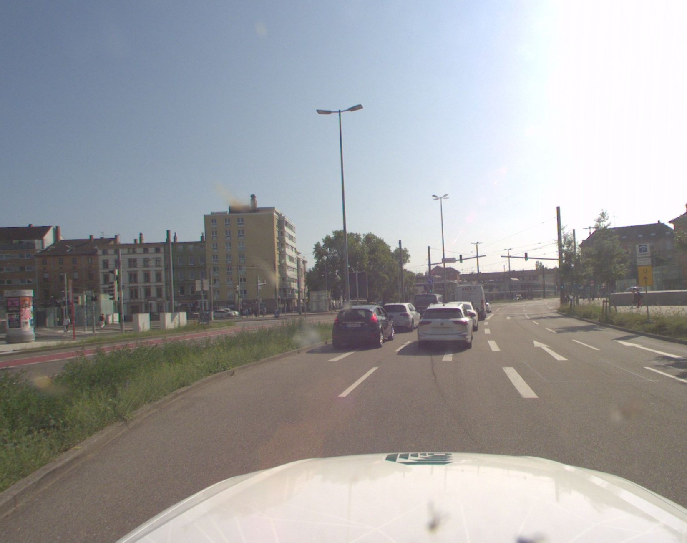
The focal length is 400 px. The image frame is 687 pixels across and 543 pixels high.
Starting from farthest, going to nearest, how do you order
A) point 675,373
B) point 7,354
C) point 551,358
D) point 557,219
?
point 557,219
point 7,354
point 551,358
point 675,373

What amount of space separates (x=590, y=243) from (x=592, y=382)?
59.1 ft

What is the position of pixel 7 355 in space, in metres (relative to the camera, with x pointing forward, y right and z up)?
(18.90, -13.34, -3.47)

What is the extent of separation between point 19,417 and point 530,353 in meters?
10.3

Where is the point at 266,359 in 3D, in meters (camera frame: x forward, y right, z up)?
(10.94, -1.92, -2.27)

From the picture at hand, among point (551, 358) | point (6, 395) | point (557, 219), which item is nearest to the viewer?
point (6, 395)

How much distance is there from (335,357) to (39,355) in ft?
43.2

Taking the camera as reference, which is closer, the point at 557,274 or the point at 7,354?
the point at 7,354

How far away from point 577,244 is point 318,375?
101 ft

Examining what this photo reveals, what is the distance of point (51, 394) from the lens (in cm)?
584

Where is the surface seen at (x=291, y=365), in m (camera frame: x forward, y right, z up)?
(10.26, -1.21, -2.32)

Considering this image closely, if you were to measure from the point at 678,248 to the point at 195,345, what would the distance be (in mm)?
14414

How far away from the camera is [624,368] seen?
24.8 feet

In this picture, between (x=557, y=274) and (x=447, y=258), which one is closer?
(x=557, y=274)

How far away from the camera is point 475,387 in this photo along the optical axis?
21.9ft

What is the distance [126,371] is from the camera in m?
7.19

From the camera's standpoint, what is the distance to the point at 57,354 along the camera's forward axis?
17778 millimetres

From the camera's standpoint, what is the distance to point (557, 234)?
131 ft

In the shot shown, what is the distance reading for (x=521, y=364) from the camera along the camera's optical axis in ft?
27.9

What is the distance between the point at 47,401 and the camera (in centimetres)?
562

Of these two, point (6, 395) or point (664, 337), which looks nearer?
point (6, 395)

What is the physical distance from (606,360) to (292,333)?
37.4ft

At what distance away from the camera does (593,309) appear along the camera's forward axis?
24440 millimetres
